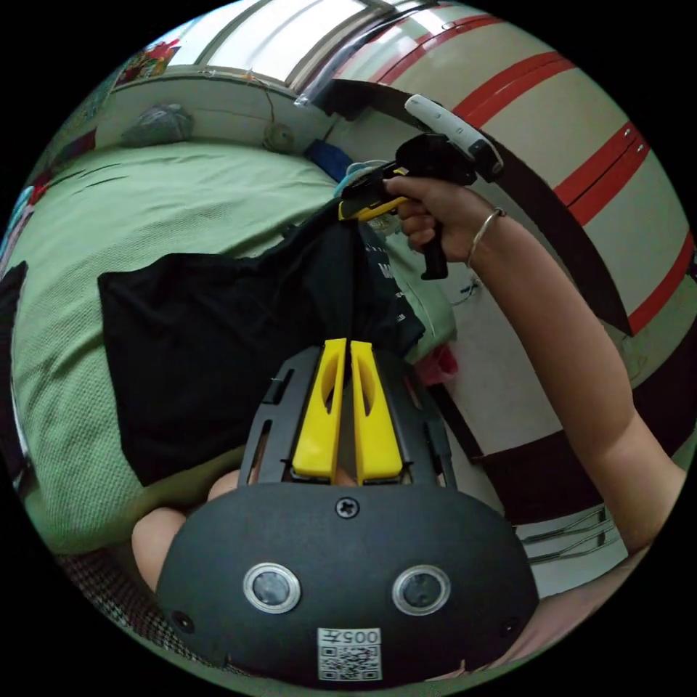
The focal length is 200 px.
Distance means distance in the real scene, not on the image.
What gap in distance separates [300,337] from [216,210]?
450 millimetres

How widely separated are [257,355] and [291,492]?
286mm

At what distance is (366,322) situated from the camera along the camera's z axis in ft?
1.261

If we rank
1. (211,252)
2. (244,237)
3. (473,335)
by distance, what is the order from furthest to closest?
(473,335) → (244,237) → (211,252)

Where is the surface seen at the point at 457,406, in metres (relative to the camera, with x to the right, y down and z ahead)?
(0.715, 0.356, 1.272)

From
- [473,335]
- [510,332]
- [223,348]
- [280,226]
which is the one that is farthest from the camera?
[473,335]

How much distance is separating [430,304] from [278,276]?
61.0 centimetres

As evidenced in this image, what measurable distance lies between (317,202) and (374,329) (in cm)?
65.9

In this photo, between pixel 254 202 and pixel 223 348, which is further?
pixel 254 202

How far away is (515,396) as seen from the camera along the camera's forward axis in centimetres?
98.7

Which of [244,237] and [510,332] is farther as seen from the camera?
[510,332]

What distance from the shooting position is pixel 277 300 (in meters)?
0.361

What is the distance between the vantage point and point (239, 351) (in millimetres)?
286

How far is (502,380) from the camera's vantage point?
1.020 m

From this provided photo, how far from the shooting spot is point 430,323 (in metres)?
0.718

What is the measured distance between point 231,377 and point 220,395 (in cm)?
3.1

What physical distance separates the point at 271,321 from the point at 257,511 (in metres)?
0.334

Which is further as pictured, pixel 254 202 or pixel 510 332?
pixel 510 332

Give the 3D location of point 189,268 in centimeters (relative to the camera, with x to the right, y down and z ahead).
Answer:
(-29.5, -15.3, 27.6)

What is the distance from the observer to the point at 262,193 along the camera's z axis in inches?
21.41

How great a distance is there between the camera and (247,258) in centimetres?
36.2

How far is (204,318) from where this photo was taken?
27.3 centimetres

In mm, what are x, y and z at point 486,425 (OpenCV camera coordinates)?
(914, 488, 1171)
